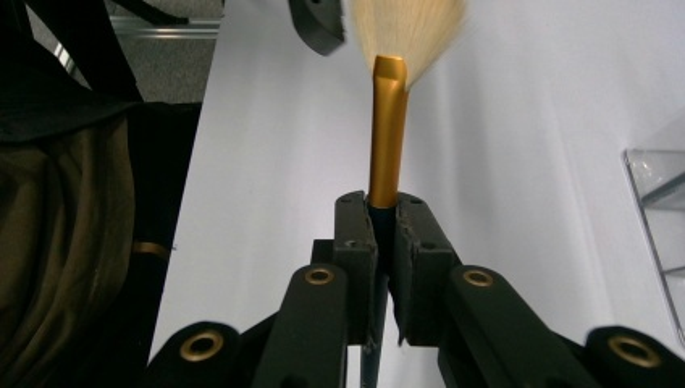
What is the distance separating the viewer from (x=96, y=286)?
0.29 metres

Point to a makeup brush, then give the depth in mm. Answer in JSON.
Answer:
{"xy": [386, 138], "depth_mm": 86}

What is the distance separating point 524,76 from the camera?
0.26 metres

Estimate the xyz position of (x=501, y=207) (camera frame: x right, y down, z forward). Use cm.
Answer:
(10.0, 0.9, 22.0)

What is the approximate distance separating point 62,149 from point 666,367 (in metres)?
0.40

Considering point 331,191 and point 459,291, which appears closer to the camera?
point 459,291

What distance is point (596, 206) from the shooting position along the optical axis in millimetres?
219

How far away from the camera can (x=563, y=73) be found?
0.864 ft

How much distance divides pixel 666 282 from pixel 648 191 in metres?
0.05

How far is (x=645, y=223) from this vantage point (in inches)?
8.37

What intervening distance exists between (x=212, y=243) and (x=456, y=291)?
18.0 cm

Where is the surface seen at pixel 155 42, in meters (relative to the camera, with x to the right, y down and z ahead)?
(-0.596, -0.483, 1.114)

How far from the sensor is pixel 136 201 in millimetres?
341

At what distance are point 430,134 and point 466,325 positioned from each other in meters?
0.20

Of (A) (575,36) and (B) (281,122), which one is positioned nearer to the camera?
(B) (281,122)

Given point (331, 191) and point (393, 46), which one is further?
point (331, 191)

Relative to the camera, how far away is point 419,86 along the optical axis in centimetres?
26.1

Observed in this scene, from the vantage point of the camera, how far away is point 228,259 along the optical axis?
8.29 inches
